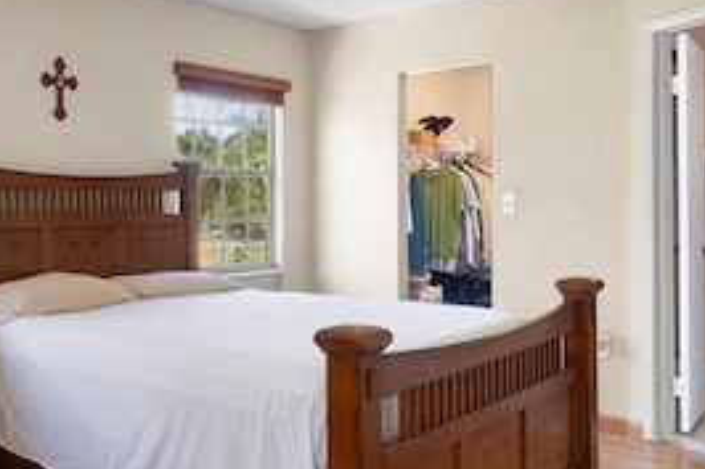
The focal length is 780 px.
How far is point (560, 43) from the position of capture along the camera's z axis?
4371 mm

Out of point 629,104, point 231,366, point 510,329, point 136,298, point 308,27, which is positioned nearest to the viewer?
point 231,366

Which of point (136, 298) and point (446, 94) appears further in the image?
point (446, 94)

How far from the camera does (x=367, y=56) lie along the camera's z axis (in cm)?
505

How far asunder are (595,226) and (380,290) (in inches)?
53.2

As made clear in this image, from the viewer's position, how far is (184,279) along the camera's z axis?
3790mm

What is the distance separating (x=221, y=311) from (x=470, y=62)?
7.65ft

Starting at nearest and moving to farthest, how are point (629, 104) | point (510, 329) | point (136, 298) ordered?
point (510, 329) → point (136, 298) → point (629, 104)

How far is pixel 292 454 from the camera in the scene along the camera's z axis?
1.96 m

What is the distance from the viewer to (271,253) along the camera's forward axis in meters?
5.18

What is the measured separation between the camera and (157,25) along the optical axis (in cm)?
416

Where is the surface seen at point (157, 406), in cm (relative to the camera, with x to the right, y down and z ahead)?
(-59, 51, 227)

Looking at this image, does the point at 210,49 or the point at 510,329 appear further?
the point at 210,49

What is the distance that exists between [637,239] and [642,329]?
44 centimetres

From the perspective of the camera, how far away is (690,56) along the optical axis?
4.24 meters

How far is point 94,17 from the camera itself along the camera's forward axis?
3790mm

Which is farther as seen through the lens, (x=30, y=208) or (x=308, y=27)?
(x=308, y=27)

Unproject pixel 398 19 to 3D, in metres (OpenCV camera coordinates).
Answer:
(0.25, -1.34, 4.92)

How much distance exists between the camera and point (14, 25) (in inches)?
134

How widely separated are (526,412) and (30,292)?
1894mm

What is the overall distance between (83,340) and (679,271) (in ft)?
9.72

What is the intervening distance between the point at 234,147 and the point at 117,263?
1.34 metres

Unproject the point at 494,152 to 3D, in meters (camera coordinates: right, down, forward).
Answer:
(0.75, -0.47, 4.61)
